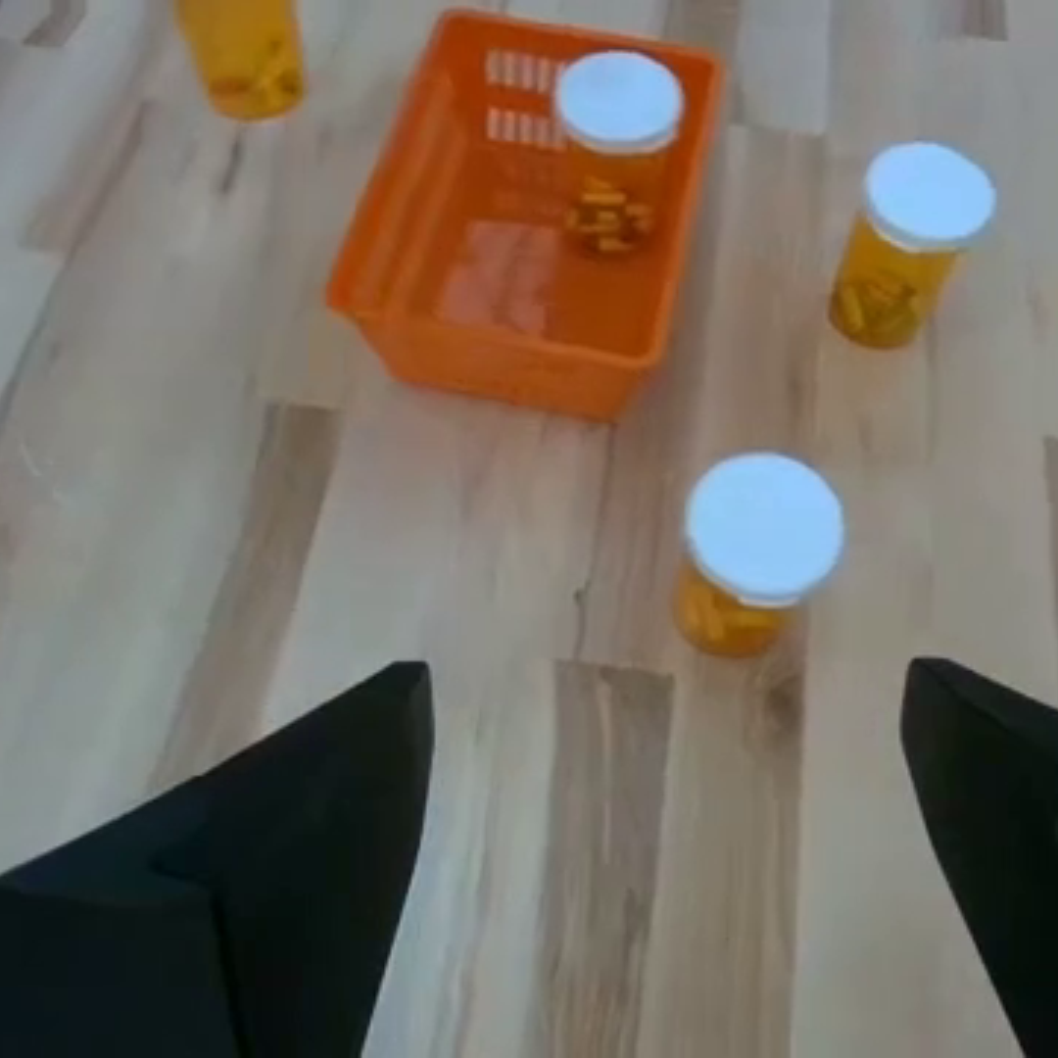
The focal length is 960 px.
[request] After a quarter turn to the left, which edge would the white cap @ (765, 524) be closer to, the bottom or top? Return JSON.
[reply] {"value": "top"}
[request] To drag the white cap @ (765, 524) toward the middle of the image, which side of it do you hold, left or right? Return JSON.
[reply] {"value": "left"}
